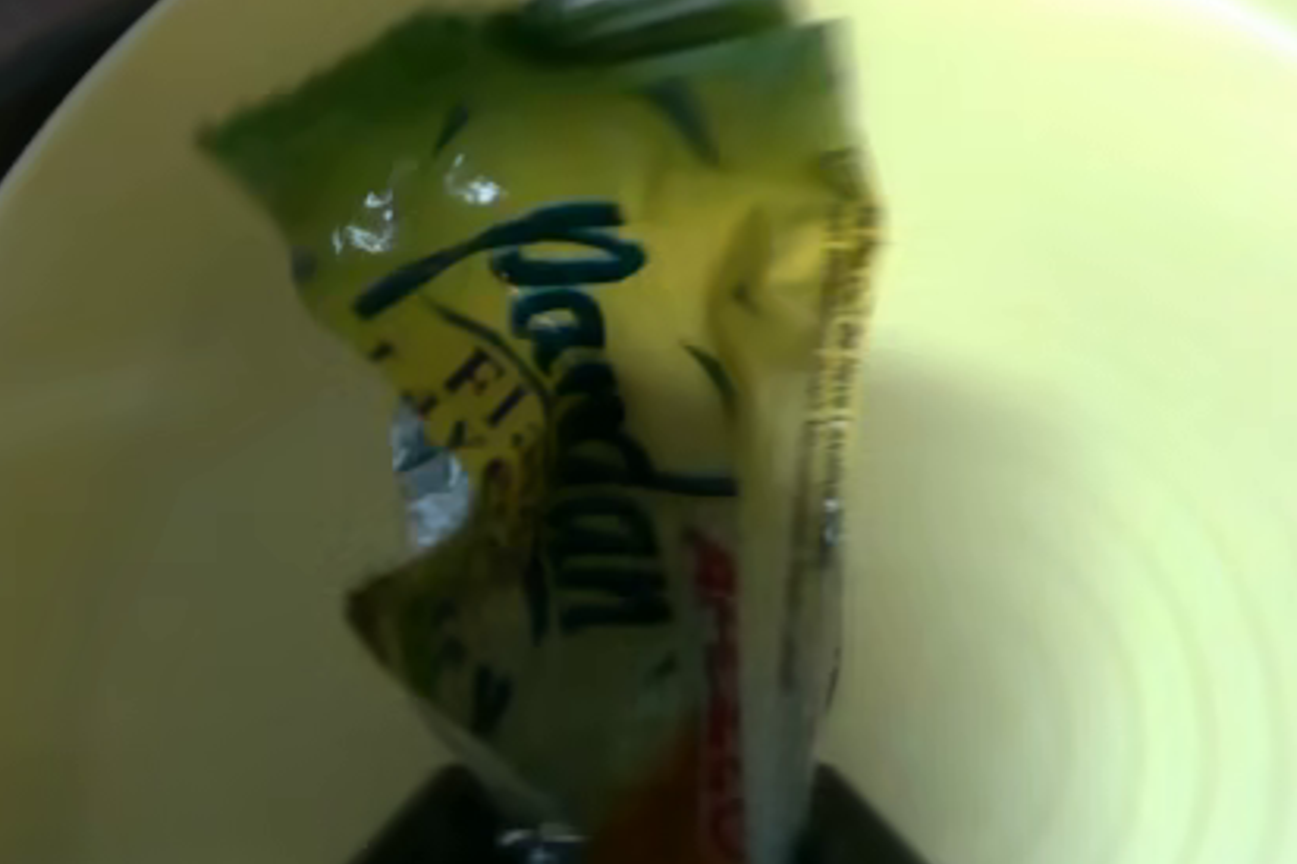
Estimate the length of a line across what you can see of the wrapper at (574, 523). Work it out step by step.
Real size ≈ 5.0 cm
Edges: (355, 591), (847, 439)
Apparent size = √((847 - 355)² + (591 - 439)²) = 515 px
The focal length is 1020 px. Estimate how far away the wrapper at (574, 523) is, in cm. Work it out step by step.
Distance = focal length × real size / apparent size = 1020 × 5.0 / 515 = 9.9 cm
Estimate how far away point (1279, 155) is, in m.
0.100
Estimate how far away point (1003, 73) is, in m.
0.101
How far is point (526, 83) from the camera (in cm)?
9.5
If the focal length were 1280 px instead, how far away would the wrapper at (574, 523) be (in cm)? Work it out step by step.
Distance = focal length × real size / apparent size = 1280 × 5.0 / 515 = 12.4 cm
